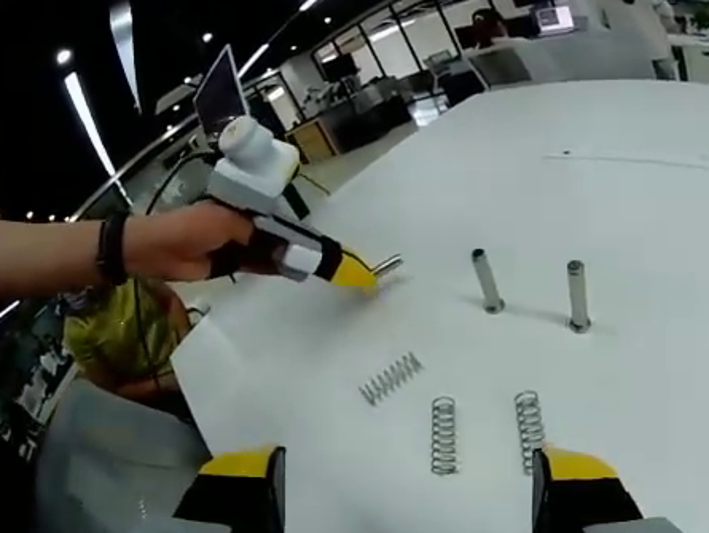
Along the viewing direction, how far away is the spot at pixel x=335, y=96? about 16.0 feet
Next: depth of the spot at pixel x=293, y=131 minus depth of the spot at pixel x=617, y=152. about 15.2 feet
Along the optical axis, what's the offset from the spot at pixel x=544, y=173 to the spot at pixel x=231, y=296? about 0.7 feet
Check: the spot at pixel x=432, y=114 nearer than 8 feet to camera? no
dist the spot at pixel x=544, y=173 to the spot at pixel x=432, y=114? about 15.6 feet
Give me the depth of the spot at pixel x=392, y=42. about 16.1 feet
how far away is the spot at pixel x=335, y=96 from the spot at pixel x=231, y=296 about 16.7 feet
